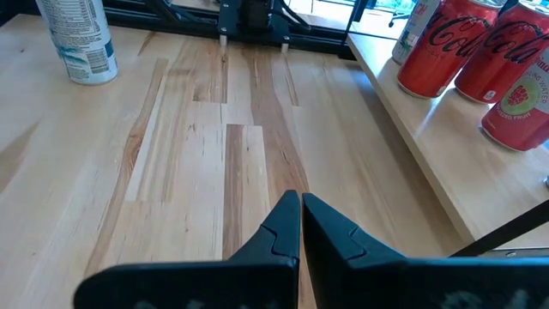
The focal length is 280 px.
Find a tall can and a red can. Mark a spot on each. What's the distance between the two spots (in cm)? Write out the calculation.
Tall can: at (414, 21), depth ~ 39.8 cm
Red can: at (461, 20), depth ~ 31.4 cm
Gap across the image ~ 4.1 cm
Depth gap = 39.8 - 31.4 = 8.4 cm
Total distance = sqrt(gap across the image**2 + depth gap**2) = sqrt(4.1**2 + 8.4**2) = 9.3 cm
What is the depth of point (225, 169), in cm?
29.1
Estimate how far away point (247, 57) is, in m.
0.462
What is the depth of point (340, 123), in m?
0.385
